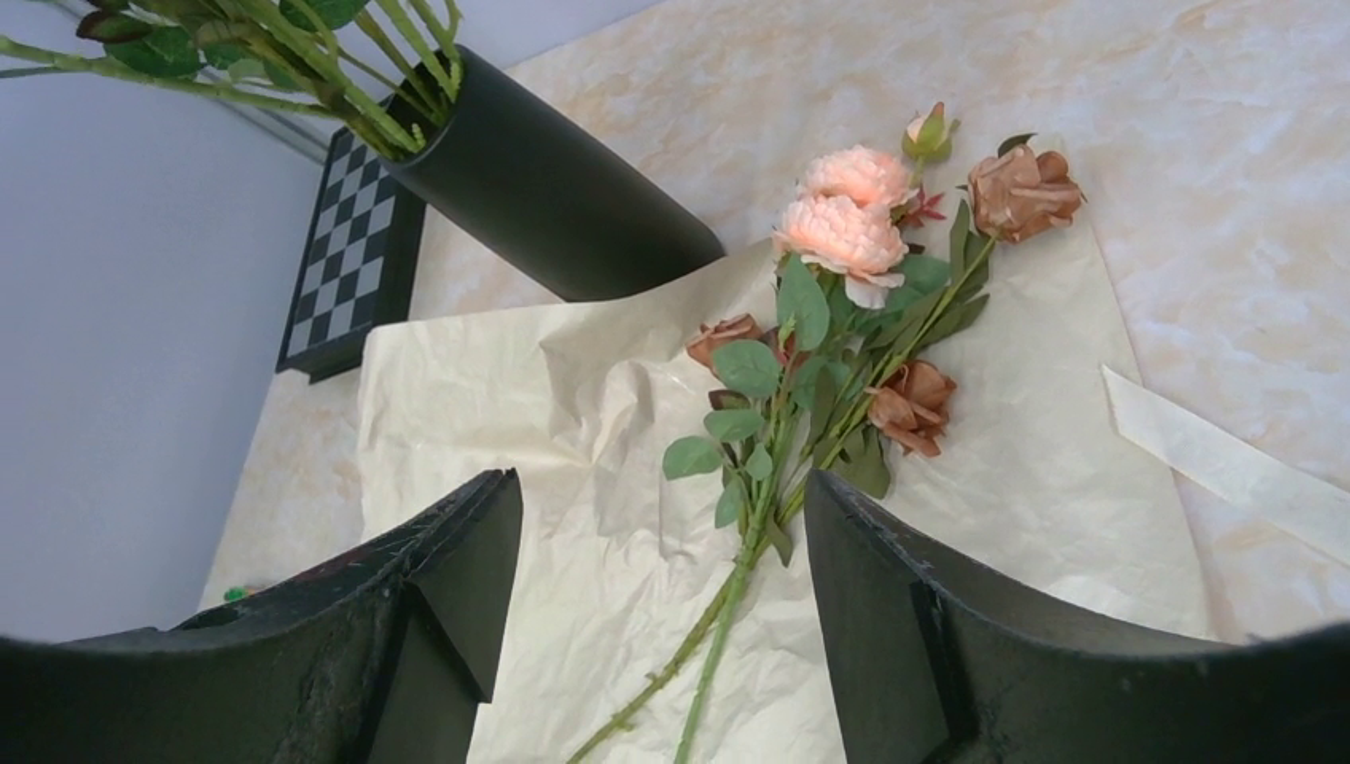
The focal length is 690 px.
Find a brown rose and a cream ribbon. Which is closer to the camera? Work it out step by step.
Brown rose: pixel (1024, 191), depth ≈ 30.9 cm
Cream ribbon: pixel (1239, 473), depth ≈ 27.9 cm
Compare the depths: 27.9 < 30.9
Answer: cream ribbon
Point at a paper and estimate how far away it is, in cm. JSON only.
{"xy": [554, 390], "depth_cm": 44.7}
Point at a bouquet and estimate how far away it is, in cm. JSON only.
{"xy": [831, 390], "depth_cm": 37.9}
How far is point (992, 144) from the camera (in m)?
0.389
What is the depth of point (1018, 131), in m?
0.383
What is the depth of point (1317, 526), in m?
0.262
